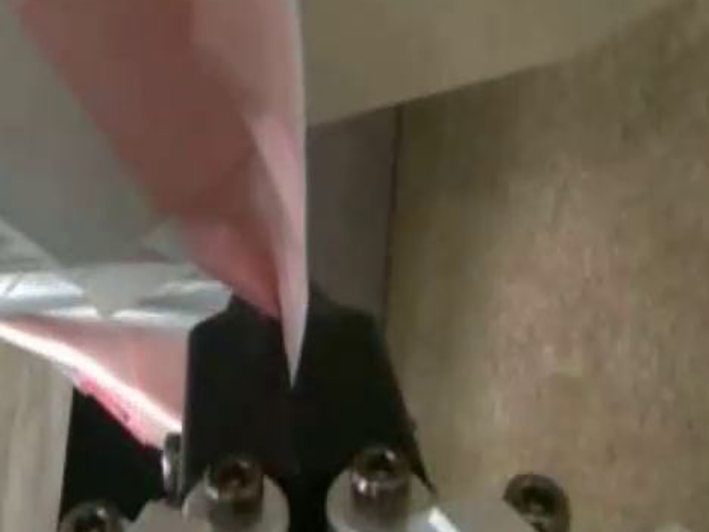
So how far away from us is pixel <624, 305> in this picture?
[1] 34.6 cm
[2] 54.4 cm
-> 2
So how far away from us is pixel <627, 61> in this picture?
[1] 120.7 cm
[2] 56.5 cm
-> 2
Report the depth value at pixel <493, 243>.
[1] 267.6 cm
[2] 131.5 cm
[3] 64.6 cm
[4] 31.7 cm
-> 3
